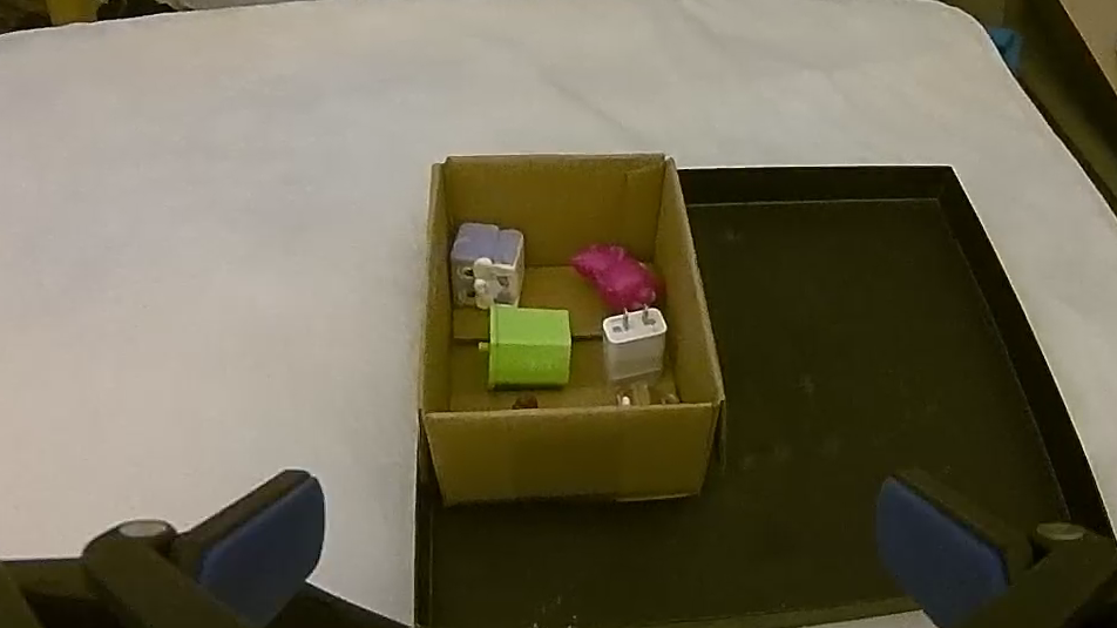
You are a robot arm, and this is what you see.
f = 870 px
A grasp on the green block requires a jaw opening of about 49 mm.
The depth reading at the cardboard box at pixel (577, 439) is 423 mm.
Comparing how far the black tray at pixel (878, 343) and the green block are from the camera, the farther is the black tray.
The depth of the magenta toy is 555 mm.
